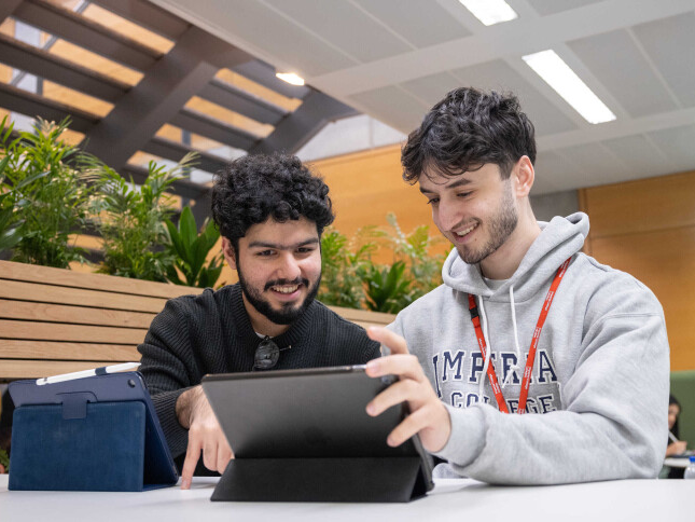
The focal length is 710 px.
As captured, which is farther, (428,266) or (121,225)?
(428,266)

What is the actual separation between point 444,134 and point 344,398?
2.50 feet

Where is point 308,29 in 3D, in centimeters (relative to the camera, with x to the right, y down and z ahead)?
(-24, -141, 433)

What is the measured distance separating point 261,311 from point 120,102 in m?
3.90

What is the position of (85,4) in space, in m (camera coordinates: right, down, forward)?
(-1.73, -1.70, 4.72)

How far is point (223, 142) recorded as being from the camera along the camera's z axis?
19.7ft

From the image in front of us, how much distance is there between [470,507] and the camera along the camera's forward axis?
0.73 meters

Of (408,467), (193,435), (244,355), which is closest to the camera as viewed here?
(408,467)

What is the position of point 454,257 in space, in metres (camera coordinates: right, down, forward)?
(0.25, -0.01, 1.65)

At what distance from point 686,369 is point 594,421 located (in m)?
6.70

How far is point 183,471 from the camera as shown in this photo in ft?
3.65

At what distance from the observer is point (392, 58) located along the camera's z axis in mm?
4673

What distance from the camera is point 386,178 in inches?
298

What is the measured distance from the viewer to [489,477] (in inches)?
34.8

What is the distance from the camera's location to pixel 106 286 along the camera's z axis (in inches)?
112

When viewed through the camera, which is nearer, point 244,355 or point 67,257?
point 244,355

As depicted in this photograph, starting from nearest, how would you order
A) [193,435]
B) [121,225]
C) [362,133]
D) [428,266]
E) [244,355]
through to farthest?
[193,435] → [244,355] → [121,225] → [428,266] → [362,133]

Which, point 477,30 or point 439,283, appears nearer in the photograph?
point 477,30

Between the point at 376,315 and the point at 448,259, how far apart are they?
8.90 feet

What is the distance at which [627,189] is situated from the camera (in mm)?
7451

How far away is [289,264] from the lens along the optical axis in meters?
1.70

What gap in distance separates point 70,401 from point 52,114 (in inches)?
162

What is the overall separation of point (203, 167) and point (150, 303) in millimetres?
3132
